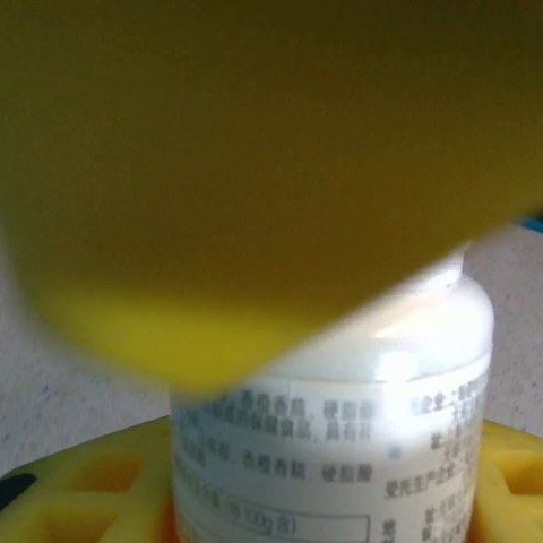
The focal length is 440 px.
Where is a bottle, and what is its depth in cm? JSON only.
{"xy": [334, 442], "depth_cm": 4.8}
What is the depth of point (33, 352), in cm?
32.3
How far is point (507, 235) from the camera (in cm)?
55.4
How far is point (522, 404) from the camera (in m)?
0.330
